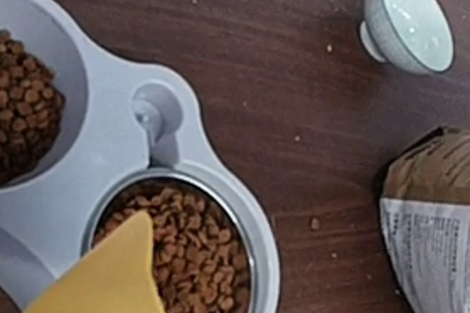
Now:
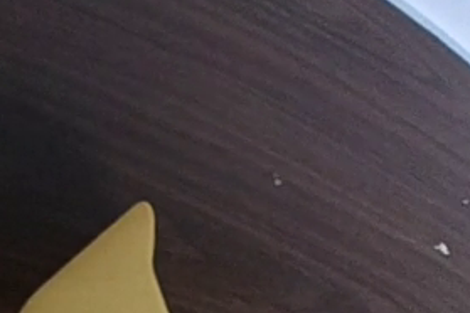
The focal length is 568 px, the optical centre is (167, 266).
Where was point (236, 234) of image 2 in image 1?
out of view
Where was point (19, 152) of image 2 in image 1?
out of view
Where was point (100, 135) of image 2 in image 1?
out of view
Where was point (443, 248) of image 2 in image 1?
out of view
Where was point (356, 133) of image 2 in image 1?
out of view
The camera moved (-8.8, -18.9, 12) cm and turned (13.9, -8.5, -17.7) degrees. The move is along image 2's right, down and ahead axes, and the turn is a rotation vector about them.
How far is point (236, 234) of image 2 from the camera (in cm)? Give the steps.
Match in image 1: out of view, so can't triangulate
Depth ≈ 26.0 cm
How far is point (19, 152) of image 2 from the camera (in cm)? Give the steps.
Match in image 1: out of view, so can't triangulate
Depth ≈ 22.6 cm
